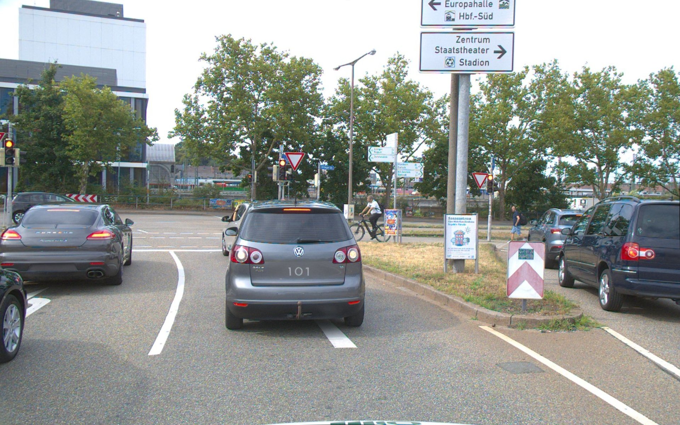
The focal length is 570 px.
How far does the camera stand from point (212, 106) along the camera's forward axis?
1697 inches

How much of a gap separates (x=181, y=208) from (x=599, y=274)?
125 ft

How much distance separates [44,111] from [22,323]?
42396mm

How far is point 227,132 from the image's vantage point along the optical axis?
4323 cm

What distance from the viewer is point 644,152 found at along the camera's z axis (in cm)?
5791

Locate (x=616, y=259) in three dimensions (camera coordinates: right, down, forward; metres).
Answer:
(4.14, 0.73, 8.74)

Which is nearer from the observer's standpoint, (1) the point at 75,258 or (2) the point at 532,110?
(1) the point at 75,258

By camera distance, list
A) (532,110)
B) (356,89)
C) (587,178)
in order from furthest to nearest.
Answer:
(587,178) > (532,110) > (356,89)

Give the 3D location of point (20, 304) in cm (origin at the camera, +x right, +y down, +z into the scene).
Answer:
(-319, 89, 561)

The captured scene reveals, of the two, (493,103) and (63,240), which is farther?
(493,103)

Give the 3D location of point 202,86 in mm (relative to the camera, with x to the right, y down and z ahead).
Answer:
(-10957, -8933, 43771)

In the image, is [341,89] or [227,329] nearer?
[227,329]

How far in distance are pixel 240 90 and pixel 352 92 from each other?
9528 mm

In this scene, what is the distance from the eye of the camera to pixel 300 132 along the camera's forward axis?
43.6 metres

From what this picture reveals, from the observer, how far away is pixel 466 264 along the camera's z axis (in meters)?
12.6

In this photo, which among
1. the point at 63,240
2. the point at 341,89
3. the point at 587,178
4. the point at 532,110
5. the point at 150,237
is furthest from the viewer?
the point at 587,178

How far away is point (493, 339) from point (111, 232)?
22.0 feet

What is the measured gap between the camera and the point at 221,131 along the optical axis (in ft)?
149

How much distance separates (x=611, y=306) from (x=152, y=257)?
11168 millimetres

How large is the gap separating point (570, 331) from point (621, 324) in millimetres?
1083

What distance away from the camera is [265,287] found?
652cm

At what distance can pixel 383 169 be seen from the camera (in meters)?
49.6

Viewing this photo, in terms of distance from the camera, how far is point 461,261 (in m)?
14.3
